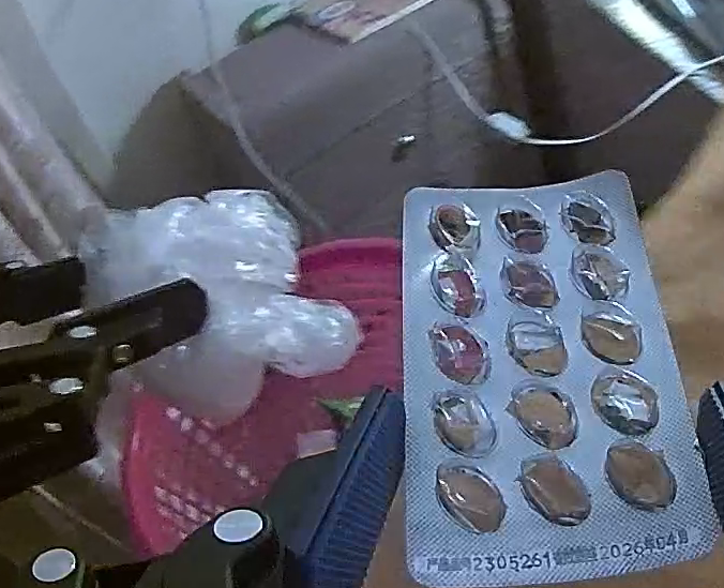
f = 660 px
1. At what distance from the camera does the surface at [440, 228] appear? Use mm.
150
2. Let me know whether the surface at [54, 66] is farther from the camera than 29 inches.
yep
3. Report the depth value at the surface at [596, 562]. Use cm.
10.0
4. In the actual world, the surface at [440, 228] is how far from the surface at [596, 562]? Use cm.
8.1
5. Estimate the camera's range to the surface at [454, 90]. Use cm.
93.8
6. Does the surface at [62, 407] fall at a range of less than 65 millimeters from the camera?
nope
